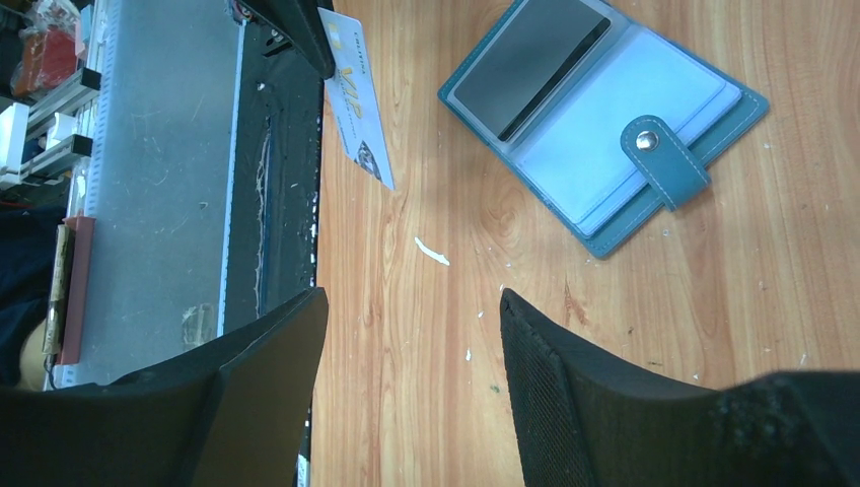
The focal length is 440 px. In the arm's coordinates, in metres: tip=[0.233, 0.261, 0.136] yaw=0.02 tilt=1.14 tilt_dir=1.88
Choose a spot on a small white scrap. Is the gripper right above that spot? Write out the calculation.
Small white scrap: at (434, 256)
Where the gripper would land: (527, 309)
Gap right in the image ≈ -0.063 m
Gap up in the image ≈ 0.036 m
Image right, in the arm's axes = (cos(yaw), sin(yaw)) = (cos(0.02), sin(0.02)) = (1.000, 0.020)
Image up, in the arm's axes = (-sin(yaw), cos(yaw)) = (-0.020, 1.000)
Move = gap right × image right + gap up × image up = -0.063 × (1.000, 0.020) + 0.036 × (-0.020, 1.000) = (-0.064, 0.035) m
Target = tip + move = (0.233, 0.261) + (-0.064, 0.035) = (0.169, 0.296) m
Length of the move = √((-0.064)² + 0.035²) = 0.073 m
Lined up (within 0.02 m)? 0.073 ≥ 0.02, so no
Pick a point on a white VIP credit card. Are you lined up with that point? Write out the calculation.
White VIP credit card: at (350, 91)
Where the gripper would land: (527, 309)
Gap right in the image ≈ -0.050 m
Gap up in the image ≈ 0.102 m
Image right, in the arm's axes = (cos(yaw), sin(yaw)) = (cos(0.02), sin(0.02)) = (1.000, 0.020)
Image up, in the arm's axes = (-sin(yaw), cos(yaw)) = (-0.020, 1.000)
Move = gap right × image right + gap up × image up = -0.050 × (1.000, 0.020) + 0.102 × (-0.020, 1.000) = (-0.052, 0.101) m
Target = tip + move = (0.233, 0.261) + (-0.052, 0.101) = (0.181, 0.362) m
Length of the move = √((-0.052)² + 0.101²) = 0.114 m
Lined up (within 0.02 m)? 0.114 ≥ 0.02, so no
